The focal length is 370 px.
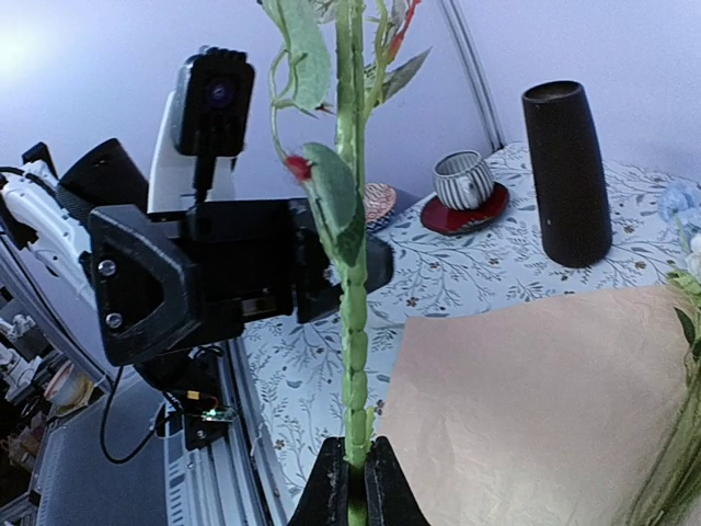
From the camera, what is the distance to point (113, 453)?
481mm

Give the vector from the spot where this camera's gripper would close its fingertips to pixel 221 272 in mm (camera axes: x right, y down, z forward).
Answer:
(-66, -47, 84)

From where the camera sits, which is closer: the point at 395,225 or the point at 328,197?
the point at 328,197

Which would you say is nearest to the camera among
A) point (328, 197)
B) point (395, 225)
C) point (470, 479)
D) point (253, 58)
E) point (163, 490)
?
point (328, 197)

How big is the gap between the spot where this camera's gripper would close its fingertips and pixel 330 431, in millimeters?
321

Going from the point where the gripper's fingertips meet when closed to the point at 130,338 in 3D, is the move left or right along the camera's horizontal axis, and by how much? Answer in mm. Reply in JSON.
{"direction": "left", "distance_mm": 83}

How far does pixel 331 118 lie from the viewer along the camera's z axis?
0.666m

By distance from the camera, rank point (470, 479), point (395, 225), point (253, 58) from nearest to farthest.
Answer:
point (470, 479)
point (253, 58)
point (395, 225)

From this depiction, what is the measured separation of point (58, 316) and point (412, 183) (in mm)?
788

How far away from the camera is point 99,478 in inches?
17.47

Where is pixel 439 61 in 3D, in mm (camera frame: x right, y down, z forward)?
(186, -420, 698)

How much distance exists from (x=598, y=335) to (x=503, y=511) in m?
0.196

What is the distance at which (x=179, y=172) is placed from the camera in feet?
0.578

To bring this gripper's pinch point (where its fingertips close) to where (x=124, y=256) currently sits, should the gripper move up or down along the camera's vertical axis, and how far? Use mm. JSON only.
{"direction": "up", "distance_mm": 54}

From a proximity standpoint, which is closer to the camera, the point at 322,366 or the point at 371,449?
the point at 371,449

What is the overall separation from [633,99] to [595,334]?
1.317ft

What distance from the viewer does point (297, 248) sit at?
18.7 cm

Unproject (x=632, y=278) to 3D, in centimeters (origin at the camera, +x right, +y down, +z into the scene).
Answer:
(32.7, 2.1, 34.9)

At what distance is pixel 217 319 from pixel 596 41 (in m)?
0.643

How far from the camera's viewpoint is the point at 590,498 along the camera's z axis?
209 millimetres

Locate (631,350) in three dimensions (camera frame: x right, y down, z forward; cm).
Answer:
(27.2, 8.7, 28.5)

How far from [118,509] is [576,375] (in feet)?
1.990

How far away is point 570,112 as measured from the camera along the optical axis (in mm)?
306

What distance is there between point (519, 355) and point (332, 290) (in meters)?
0.270

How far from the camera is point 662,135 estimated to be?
42.0 centimetres

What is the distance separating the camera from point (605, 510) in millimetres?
194

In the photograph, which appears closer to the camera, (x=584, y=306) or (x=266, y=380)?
(x=584, y=306)
